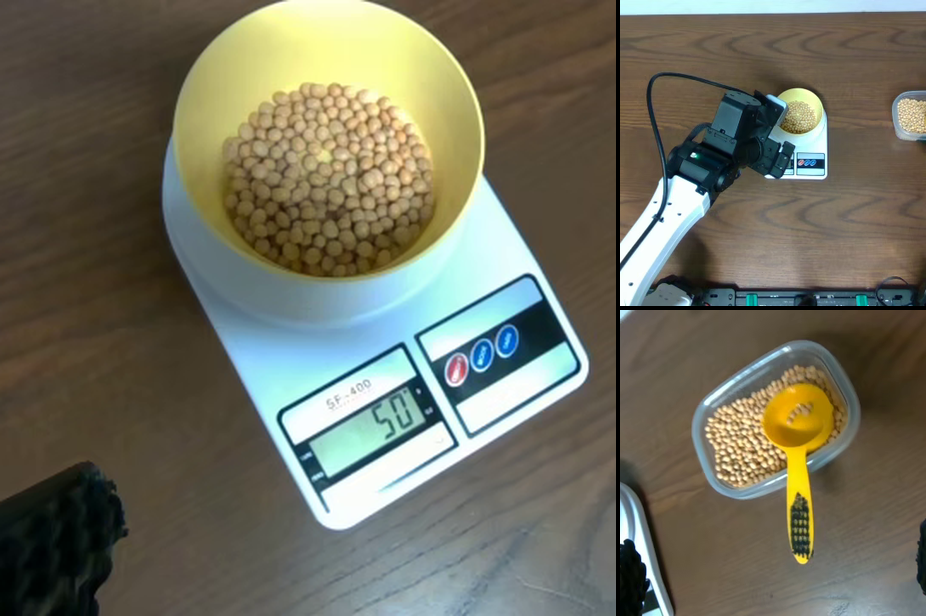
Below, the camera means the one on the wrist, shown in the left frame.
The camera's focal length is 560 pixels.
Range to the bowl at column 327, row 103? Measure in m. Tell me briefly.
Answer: 0.252 meters.
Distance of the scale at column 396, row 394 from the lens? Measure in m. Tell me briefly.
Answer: Maybe 0.256 meters.
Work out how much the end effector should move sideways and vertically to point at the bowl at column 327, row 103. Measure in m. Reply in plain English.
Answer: Needs 0.024 meters left and 0.045 meters up to point at the bowl at column 327, row 103.
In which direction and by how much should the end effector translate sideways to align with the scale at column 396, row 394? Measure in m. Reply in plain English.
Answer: 0.007 meters right to line up with the scale at column 396, row 394.
